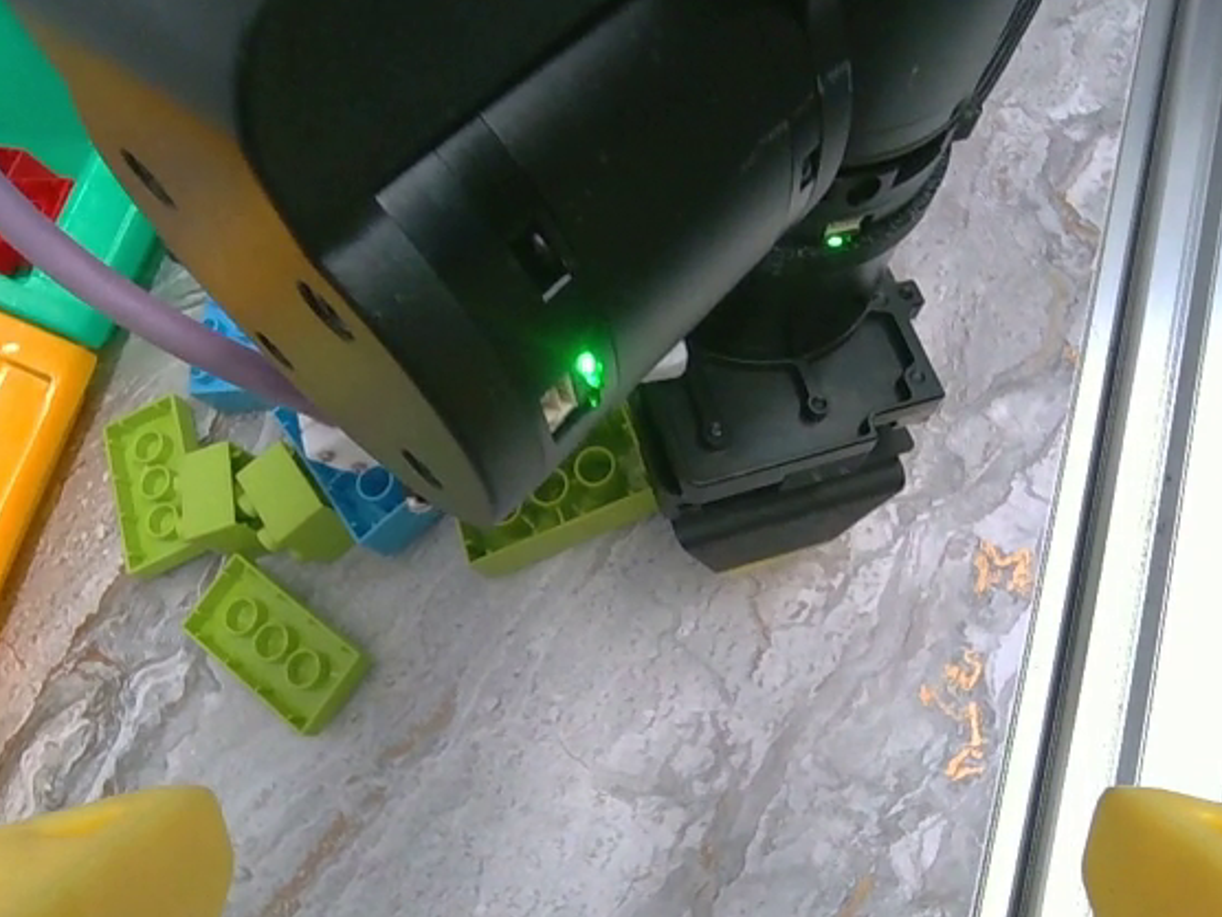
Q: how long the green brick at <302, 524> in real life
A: 0.041 m
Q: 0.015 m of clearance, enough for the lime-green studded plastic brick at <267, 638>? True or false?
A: false
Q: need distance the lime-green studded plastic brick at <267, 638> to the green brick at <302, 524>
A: 0.046 m
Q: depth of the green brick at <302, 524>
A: 0.276 m
